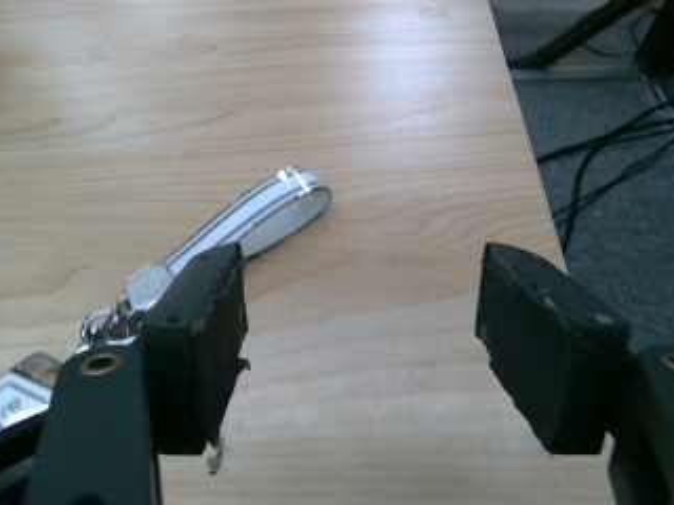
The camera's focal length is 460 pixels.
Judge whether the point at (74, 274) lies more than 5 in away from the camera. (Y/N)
Y.
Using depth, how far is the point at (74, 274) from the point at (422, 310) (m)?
About 0.146 m.
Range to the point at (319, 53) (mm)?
About 270 mm.
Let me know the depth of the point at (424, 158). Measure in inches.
About 8.6 in.
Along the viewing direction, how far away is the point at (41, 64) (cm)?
About 28.3 cm.
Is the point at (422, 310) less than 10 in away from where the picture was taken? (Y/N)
Y.
